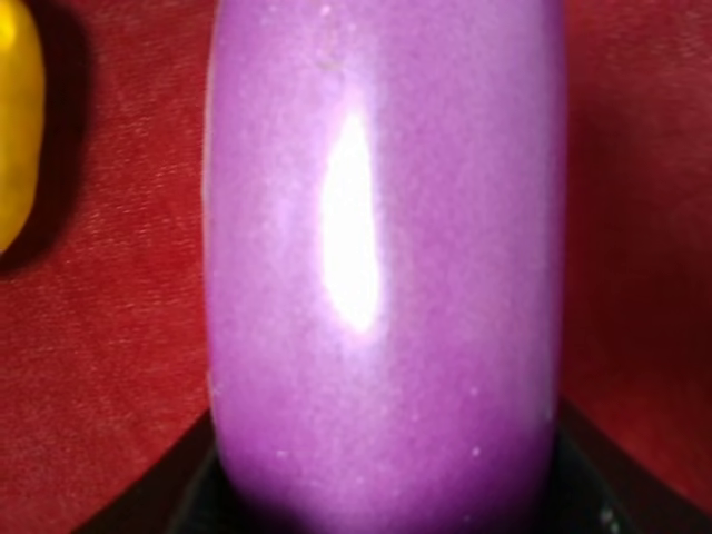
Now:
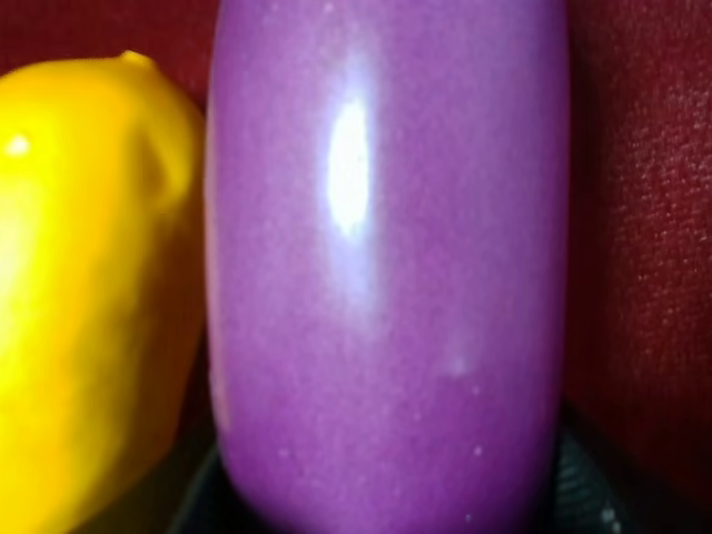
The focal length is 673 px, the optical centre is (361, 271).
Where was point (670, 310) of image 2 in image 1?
hidden
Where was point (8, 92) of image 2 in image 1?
out of view
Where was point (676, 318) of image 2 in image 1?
hidden
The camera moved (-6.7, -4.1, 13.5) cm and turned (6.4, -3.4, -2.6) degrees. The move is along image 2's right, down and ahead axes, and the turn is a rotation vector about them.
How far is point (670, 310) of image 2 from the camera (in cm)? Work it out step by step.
Match in image 1: hidden, so can't triangulate
Estimated depth ≈ 14.4 cm
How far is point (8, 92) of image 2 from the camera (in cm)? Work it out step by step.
Match in image 1: out of view, so can't triangulate
Estimated depth ≈ 11.5 cm
